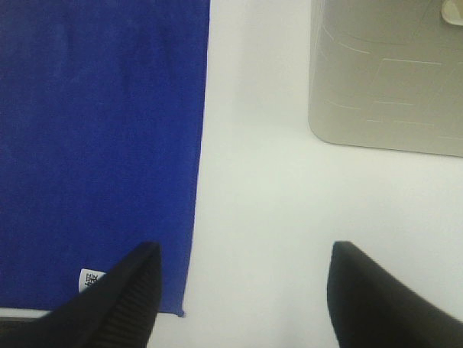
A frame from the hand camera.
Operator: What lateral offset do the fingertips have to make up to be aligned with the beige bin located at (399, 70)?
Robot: Just about 13.0 centimetres to the right.
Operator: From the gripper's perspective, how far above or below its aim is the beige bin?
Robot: 3.6 centimetres up relative to the gripper axis.
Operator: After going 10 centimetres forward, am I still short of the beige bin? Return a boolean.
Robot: true
